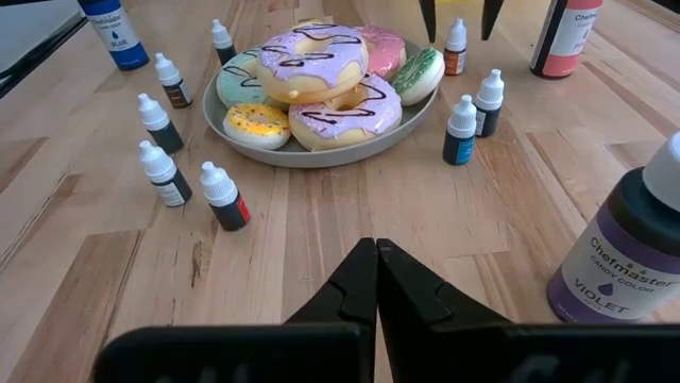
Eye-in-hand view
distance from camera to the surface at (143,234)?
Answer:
Its depth is about 22.0 cm.
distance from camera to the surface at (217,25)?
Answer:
Its depth is about 33.4 cm.
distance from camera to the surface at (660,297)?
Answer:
Its depth is about 12.6 cm.
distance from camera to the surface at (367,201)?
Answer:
Its depth is about 22.2 cm.
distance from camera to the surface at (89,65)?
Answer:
Its depth is about 40.0 cm.
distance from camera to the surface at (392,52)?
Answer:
Its depth is about 29.4 cm.
